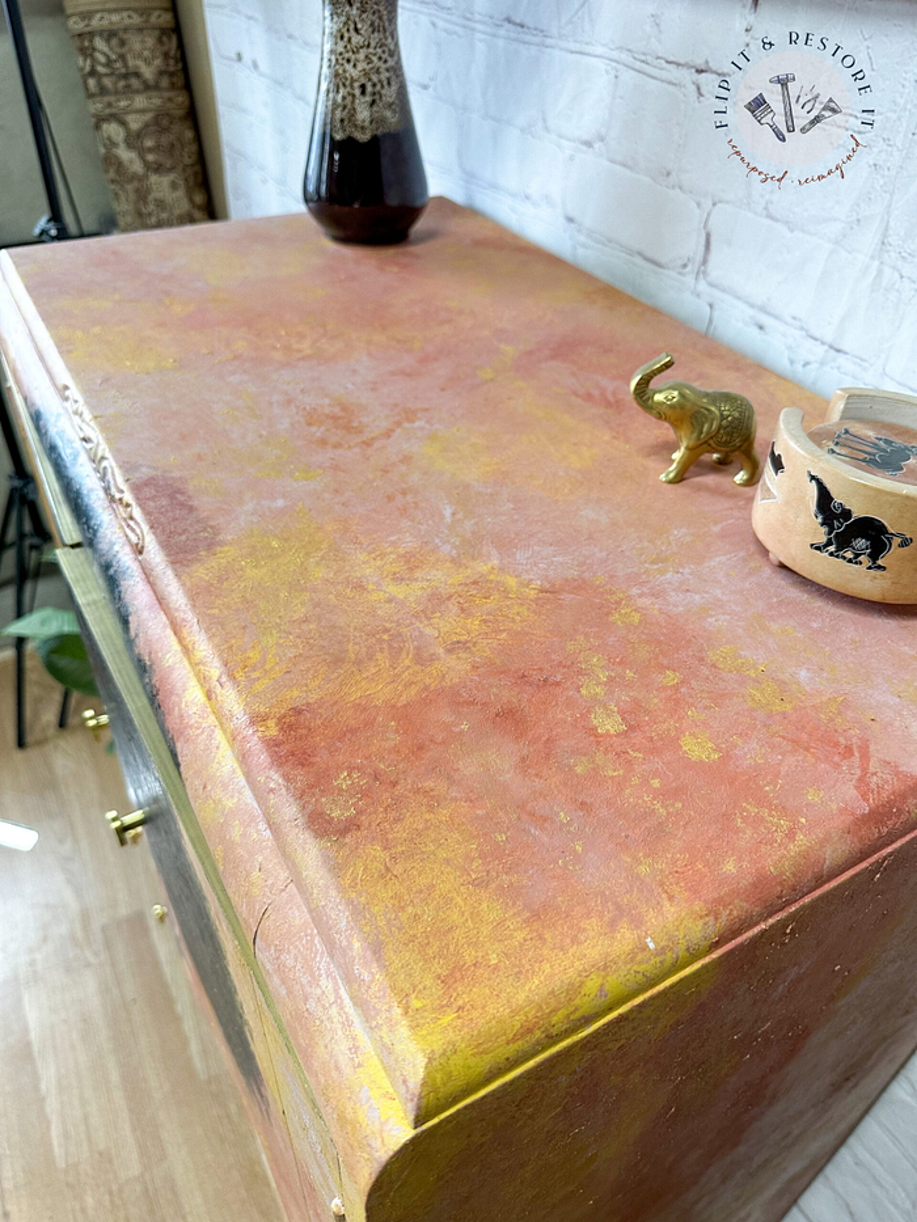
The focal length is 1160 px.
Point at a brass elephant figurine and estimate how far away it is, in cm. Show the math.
Position in the image: (700, 422)
Edges: (637, 372), (759, 469)
Apparent size = √((759 − 637)² + (469 − 372)²) = 156 px
Physical size ≈ 8.5 cm
Depth = focal length × physical size / apparent size = 1160 × 8.5 / 156 = 63.2 cm
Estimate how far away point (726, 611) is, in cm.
55.8
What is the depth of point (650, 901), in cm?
43.9
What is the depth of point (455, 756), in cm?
48.2
